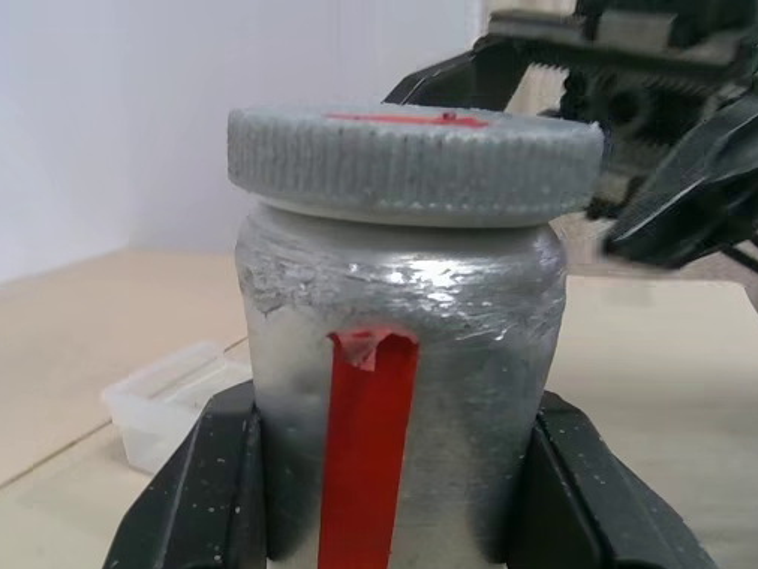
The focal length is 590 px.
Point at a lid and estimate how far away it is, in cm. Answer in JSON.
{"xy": [415, 157], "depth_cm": 5.9}
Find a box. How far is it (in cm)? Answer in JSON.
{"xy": [167, 405], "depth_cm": 28.4}
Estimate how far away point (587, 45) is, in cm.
14.2
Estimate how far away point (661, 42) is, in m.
0.131
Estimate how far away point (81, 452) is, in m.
0.330
